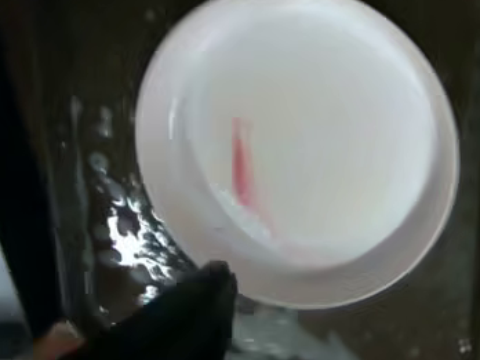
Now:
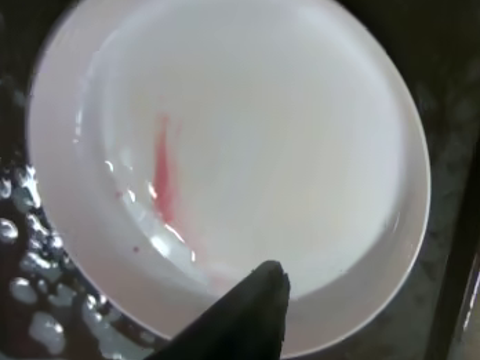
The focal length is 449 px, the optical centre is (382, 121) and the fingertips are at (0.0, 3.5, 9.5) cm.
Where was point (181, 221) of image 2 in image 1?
[257, 204]
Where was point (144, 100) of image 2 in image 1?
[222, 107]
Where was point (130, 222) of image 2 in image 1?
[216, 206]
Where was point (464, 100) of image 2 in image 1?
[475, 70]
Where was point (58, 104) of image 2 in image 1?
[159, 120]
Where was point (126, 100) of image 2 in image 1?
[208, 109]
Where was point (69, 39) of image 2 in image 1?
[164, 66]
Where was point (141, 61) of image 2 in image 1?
[218, 77]
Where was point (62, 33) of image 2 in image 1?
[159, 63]
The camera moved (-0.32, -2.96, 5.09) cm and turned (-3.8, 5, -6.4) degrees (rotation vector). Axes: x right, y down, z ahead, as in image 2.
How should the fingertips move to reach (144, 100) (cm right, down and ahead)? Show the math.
In image 1: (222, 107)
Lens distortion: small
Corrected for the turn = (222, 107) rotated by (3.8, -5, 6.4) degrees = (180, 55)
Parallax in y = 55 - 100 = -45 px
Pixels from centre = 55 - 121 = -66 px
Depth = (focal length * move down - pixels from centre * move ahead) / parallax = (449 * (-2.96) - (-66) * 5.09) / (-45) = (-1329.04 - (-335.94)) / (-45) = -993.1 / (-45) = 22.1 cm
Right of the camera = (x - centre x) * depth / focal length = (144 - 382) * 22.1 / 449 = -11.7 cm
Down from the camera = (y - centre y) * depth / focal length = (100 - 121) * 22.1 / 449 = -1.0 cm
From the fingertips = (right, down, depth) - fingertips = (-11.7, -1.0, 22.1) - (0.0, 3.5, 9.5) = (-11.7, -4.5, 12.6) cm
Between the fingers? no
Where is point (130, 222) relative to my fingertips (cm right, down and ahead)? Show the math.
In image 1: (216, 206)
Lens distortion: small
Corrected for the turn = (216, 206) rotated by (3.8, -5, 6.4) degrees = (165, 156)
Parallax in y = 156 - 222 = -66 px
Pixels from centre = 156 - 121 = 35 px
Depth = (focal length * move down - pixels from centre * move ahead) / parallax = (449 * (-2.96) - 35 * 5.09) / (-66) = (-1329.04 - 178.15) / (-66) = -1507.19 / (-66) = 22.8 cm
Right of the camera: about -12.9 cm
Down from the camera: about 5.2 cm
From the fingertips = (right, down, depth) - fingertips = (-12.9, 5.2, 22.8) - (0.0, 3.5, 9.5) = (-12.9, 1.7, 13.3) cm
Between the fingers? no
